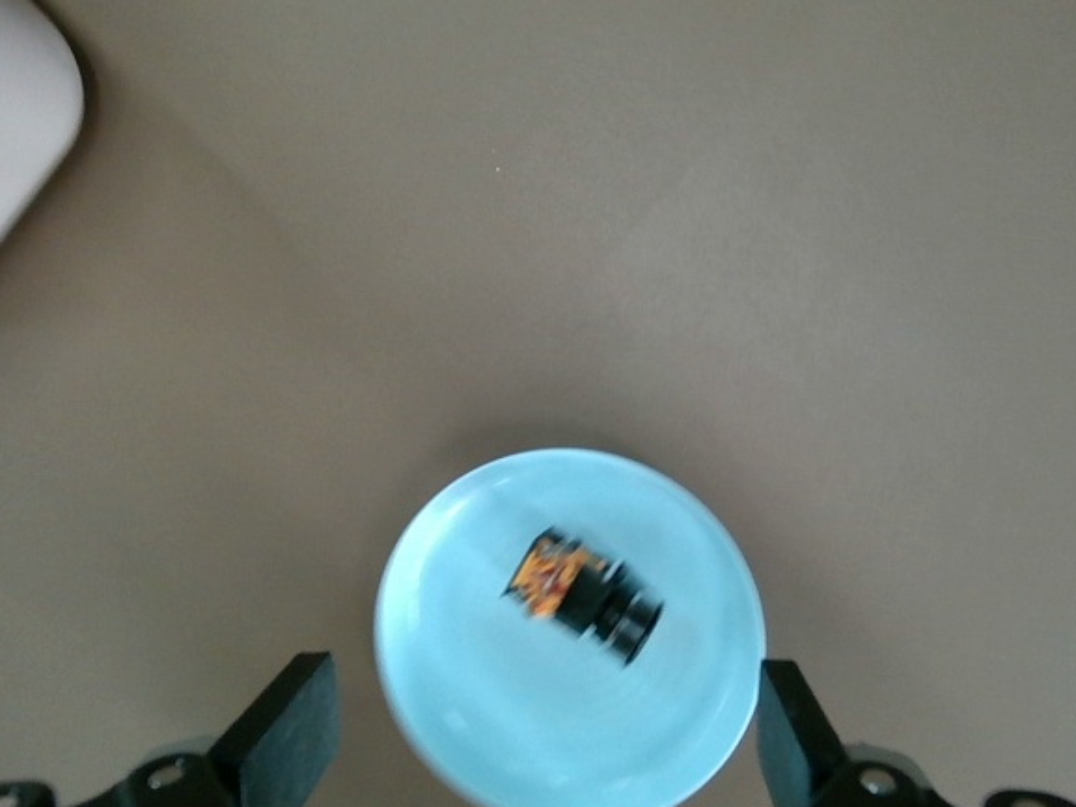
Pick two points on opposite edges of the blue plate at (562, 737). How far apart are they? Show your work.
Real size ≈ 18.4 cm
Edges: (375, 641), (763, 641)
Size in pixels = 763 - 375 = 388 px
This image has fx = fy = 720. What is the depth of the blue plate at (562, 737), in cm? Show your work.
Depth = focal length × real size / size in pixels = 720 × 18.4 / 388 = 34.1 cm
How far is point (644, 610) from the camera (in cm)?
32.8
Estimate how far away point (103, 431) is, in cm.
38.0
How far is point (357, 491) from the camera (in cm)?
36.6
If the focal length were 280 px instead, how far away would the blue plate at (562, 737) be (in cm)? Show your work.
Depth = focal length × real size / size in pixels = 280 × 18.4 / 388 = 13.3 cm
